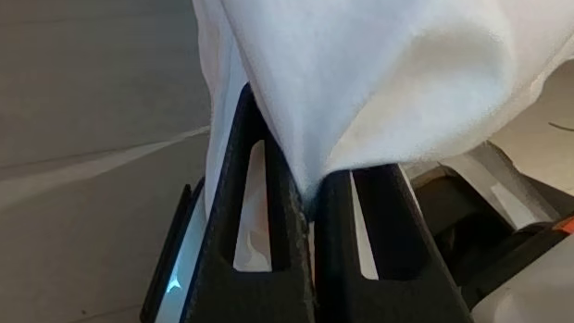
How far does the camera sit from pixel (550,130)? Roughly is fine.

109 centimetres.

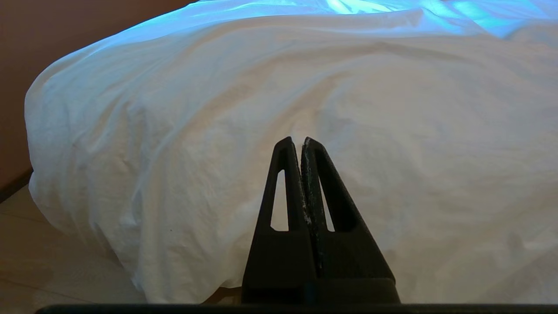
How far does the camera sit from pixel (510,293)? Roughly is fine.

29 centimetres.

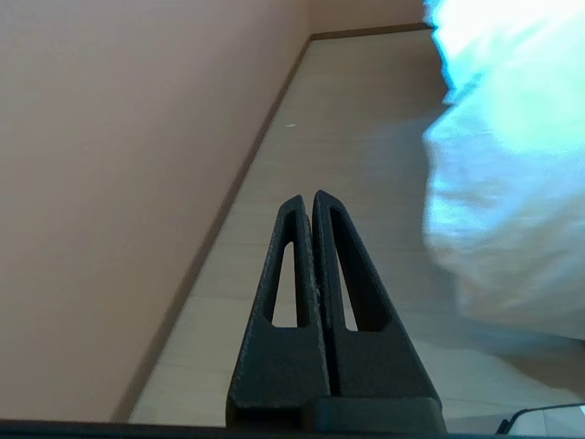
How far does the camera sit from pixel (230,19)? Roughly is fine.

139 centimetres.

